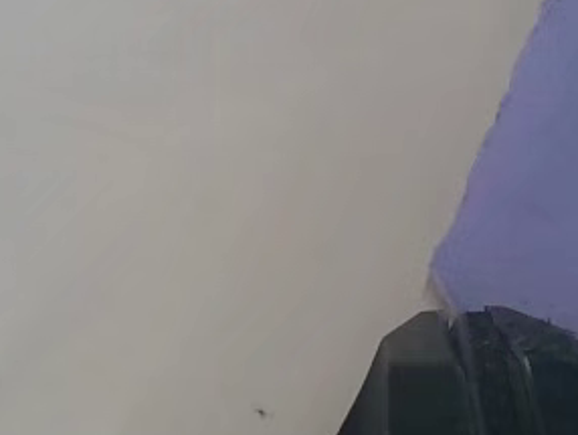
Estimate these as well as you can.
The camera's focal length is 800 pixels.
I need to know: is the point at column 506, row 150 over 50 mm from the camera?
yes
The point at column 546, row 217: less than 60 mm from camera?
no
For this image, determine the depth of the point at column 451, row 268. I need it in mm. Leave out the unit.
104
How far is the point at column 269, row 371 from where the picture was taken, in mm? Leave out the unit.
116
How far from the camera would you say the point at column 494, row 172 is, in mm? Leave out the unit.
108
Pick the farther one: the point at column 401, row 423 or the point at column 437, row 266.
point at column 437, row 266
